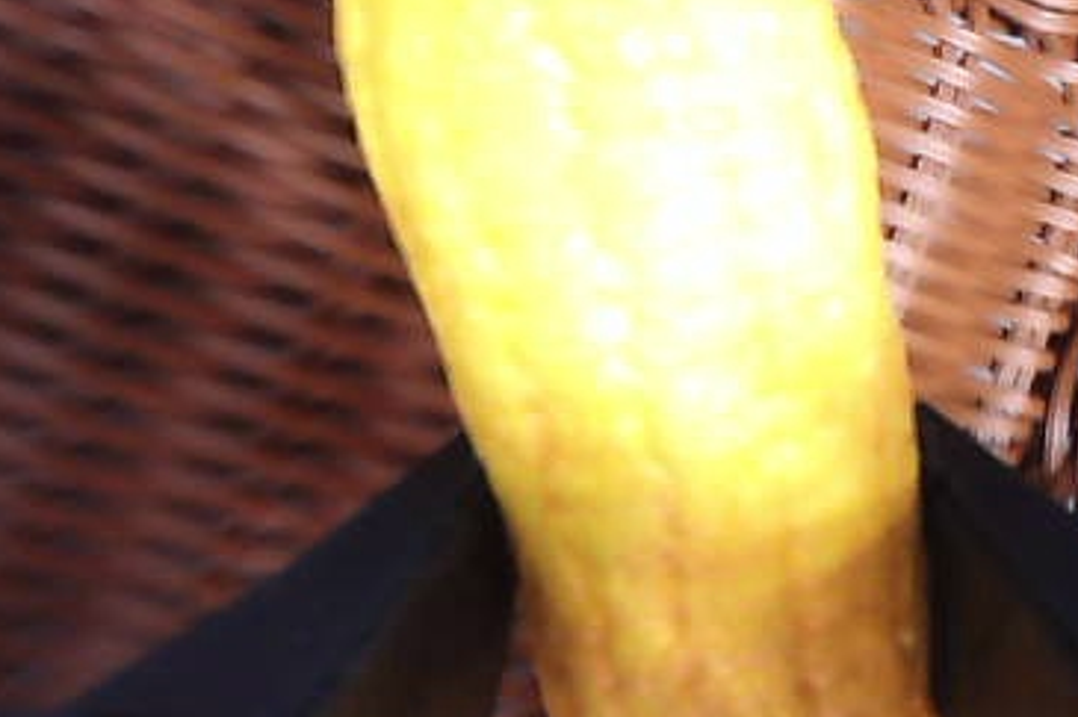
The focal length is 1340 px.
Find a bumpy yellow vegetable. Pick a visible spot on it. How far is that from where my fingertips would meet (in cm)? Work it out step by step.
Where the fingertips would meet: pixel (712, 450), depth ≈ 13.3 cm
Bumpy yellow vegetable: pixel (603, 75), depth ≈ 9.5 cm
Forward = object depth - fingertip depth = 9.5 - 13.3 = -3.8 cm
Right of the fingertips ≈ -0.8 cm
Down from the fingertips ≈ -3.4 cm
Straight-line distance = sqrt(forward^2 + right^2 + down^2) = sqrt((-3.8)^2 + (-0.8)^2 + (-3.4)^2) = 5.2 cm
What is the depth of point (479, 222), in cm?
10.0
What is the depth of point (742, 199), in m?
0.100
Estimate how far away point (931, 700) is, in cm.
12.0
